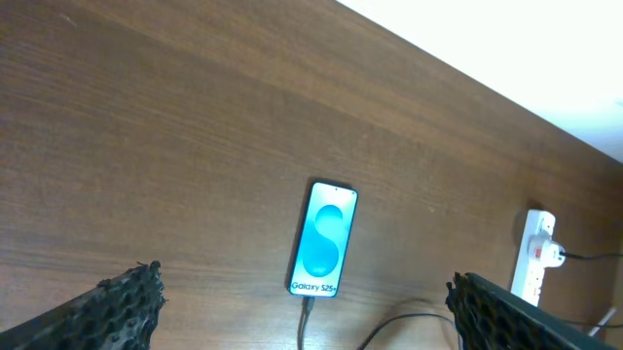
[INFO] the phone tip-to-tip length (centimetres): 15.7
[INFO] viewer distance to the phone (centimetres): 44.6
